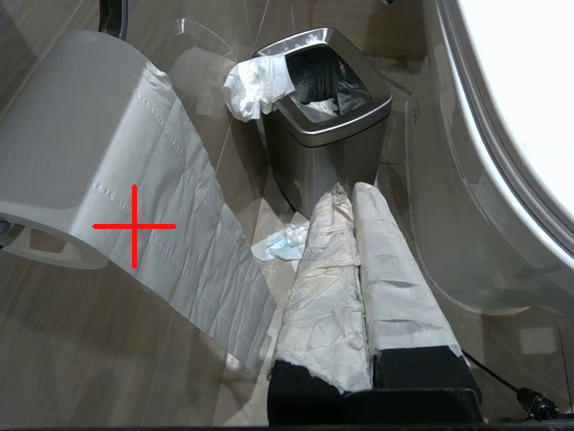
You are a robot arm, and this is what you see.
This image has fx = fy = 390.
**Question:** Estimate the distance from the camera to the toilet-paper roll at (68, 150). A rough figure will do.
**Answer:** 16 centimeters.

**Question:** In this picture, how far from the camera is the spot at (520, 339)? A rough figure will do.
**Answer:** 67 centimeters.

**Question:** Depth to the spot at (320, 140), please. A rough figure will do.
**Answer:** 58 centimeters.

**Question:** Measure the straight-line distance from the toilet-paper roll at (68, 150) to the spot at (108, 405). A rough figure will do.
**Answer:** 29 centimeters.

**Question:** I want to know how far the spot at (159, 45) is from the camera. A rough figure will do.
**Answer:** 38 centimeters.

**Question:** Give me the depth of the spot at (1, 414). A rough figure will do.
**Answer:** 24 centimeters.

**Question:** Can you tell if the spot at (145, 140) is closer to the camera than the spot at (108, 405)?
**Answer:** Yep.

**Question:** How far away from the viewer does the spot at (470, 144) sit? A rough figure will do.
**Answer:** 40 centimeters.

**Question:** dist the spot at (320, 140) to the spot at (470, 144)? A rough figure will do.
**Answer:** 23 centimeters.

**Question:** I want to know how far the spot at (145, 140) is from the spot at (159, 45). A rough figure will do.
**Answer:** 23 centimeters.

